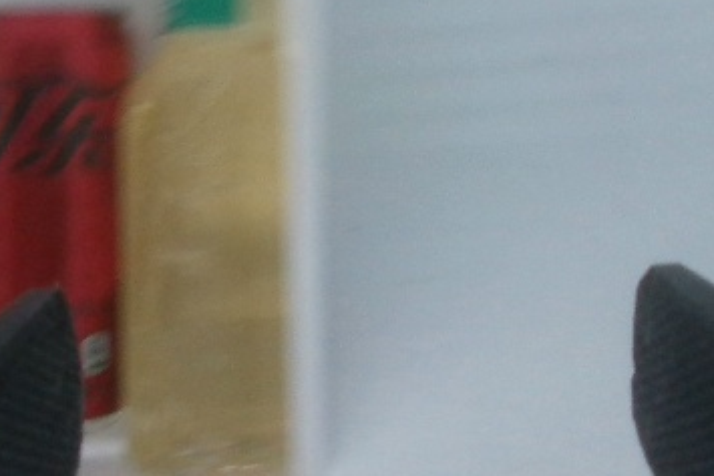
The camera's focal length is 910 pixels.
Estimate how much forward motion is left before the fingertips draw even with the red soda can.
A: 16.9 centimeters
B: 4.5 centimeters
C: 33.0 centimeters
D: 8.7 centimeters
A: 16.9 centimeters
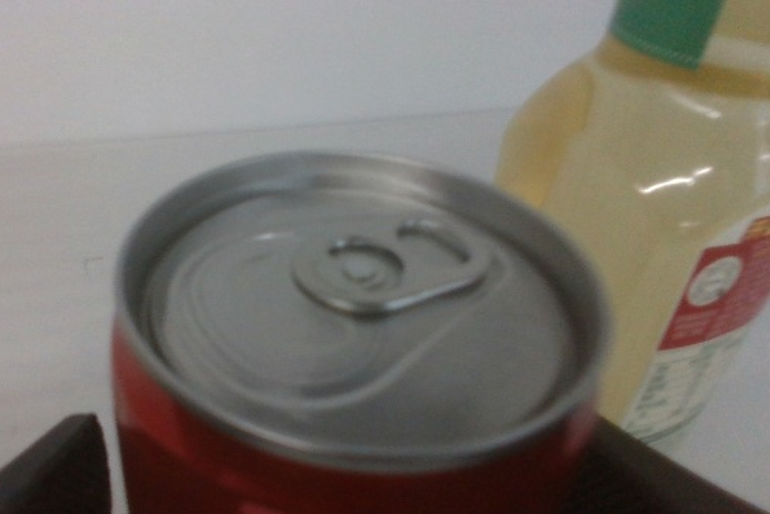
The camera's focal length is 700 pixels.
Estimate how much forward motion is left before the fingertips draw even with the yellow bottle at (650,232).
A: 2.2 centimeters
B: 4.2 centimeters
B: 4.2 centimeters
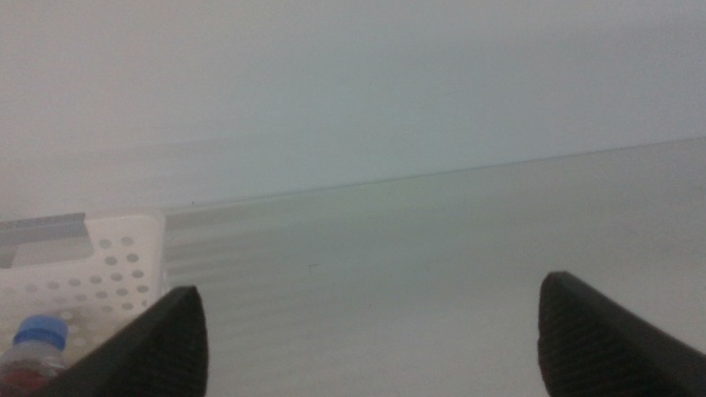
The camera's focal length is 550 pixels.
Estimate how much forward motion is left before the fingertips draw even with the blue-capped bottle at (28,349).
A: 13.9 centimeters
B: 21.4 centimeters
B: 21.4 centimeters
